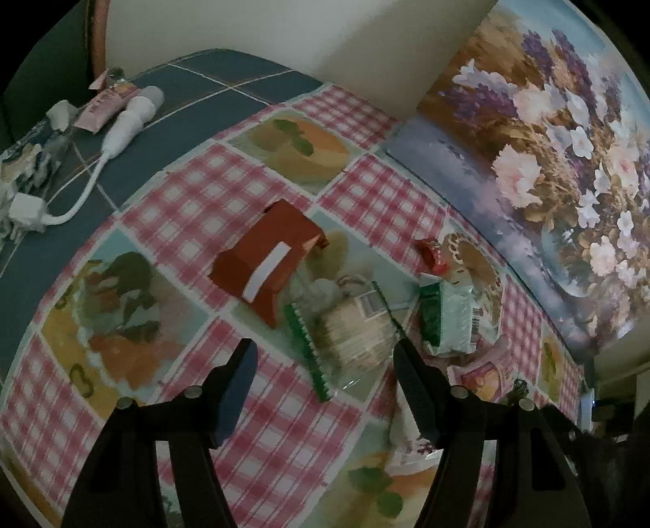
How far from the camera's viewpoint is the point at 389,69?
0.274 m

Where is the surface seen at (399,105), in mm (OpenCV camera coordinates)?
(120, -274, 312)

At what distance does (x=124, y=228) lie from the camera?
0.150m

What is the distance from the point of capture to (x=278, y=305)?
6.70 inches

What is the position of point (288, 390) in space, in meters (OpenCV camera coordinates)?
(-0.023, 0.072, 0.150)

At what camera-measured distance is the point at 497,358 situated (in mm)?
178

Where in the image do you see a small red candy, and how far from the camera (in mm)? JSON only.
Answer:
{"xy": [432, 253], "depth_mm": 217}

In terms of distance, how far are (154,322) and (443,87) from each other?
359 mm

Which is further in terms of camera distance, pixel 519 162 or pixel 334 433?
pixel 519 162

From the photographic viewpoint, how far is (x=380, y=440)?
15.3 centimetres

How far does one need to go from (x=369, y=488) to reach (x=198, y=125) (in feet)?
1.233

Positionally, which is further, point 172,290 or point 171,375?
point 172,290

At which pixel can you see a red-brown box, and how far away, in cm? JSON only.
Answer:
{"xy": [267, 260], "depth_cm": 15.3}

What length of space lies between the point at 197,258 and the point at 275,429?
0.129 m

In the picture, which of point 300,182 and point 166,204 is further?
point 300,182

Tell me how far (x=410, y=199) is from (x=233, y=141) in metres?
0.201

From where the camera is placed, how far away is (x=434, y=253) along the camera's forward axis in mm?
217

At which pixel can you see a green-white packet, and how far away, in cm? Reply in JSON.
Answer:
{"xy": [451, 317], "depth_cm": 18.1}

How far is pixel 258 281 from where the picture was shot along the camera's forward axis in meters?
0.147

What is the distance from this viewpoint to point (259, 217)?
19.1 centimetres
